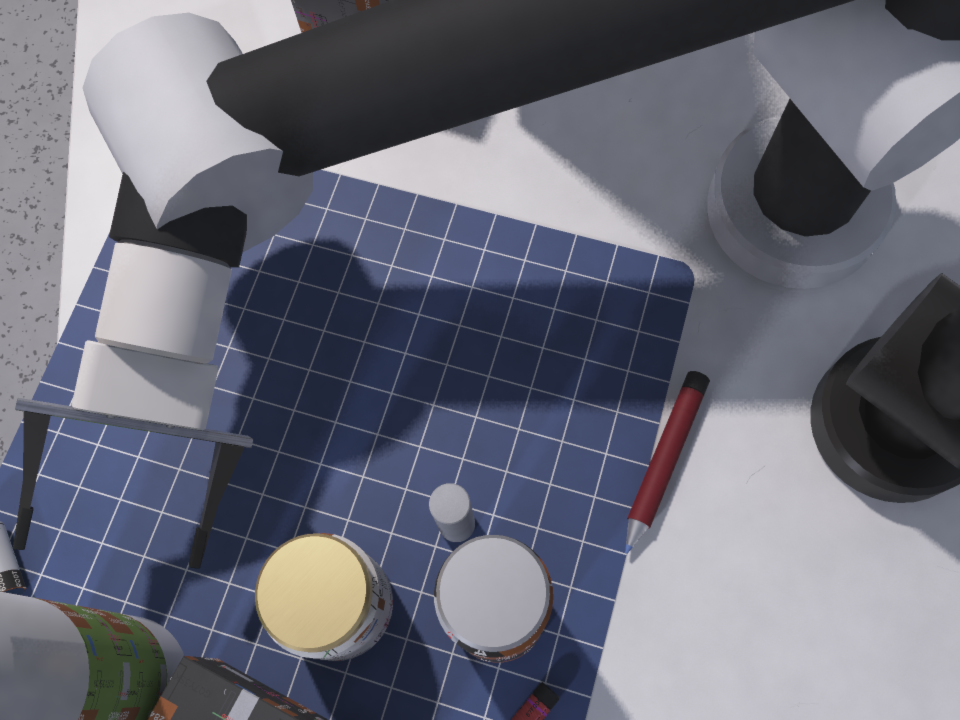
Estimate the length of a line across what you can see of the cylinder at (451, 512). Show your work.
Physical span ≈ 2.4 cm
Edge pixels: (433, 517), (471, 508)
Span in the image = √((471 − 433)² + (517 − 508)²) = 39 px
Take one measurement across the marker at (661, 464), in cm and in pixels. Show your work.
Physical span ≈ 13.6 cm
Edge pixels: (626, 553), (699, 372)
Span in the image = √((699 − 626)² + (553 − 372)²) = 195 px
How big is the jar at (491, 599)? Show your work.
Physical span ≈ 6.2 cm
Edge pixels: (464, 649), (522, 543)
Span in the image = √((522 − 464)² + (649 − 543)²) = 121 px
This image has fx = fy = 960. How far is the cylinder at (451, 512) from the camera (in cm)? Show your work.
Distance = focal length × physical span / span in the image = 960 × 2.4 / 39 = 59.1 cm
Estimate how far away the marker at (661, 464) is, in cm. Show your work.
Distance = focal length × physical span / span in the image = 960 × 13.6 / 195 = 67.0 cm
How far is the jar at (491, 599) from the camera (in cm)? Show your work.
Distance = focal length × physical span / span in the image = 960 × 6.2 / 121 = 49.2 cm
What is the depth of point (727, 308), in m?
0.704
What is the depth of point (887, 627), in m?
0.628
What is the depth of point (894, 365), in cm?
54.3
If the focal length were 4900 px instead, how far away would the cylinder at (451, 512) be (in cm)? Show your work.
Distance = focal length × physical span / span in the image = 4900 × 2.4 / 39 = 301.5 cm
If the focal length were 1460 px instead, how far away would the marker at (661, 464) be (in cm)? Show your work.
Distance = focal length × physical span / span in the image = 1460 × 13.6 / 195 = 101.8 cm
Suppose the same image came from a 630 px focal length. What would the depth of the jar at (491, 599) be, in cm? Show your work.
Distance = focal length × physical span / span in the image = 630 × 6.2 / 121 = 32.3 cm
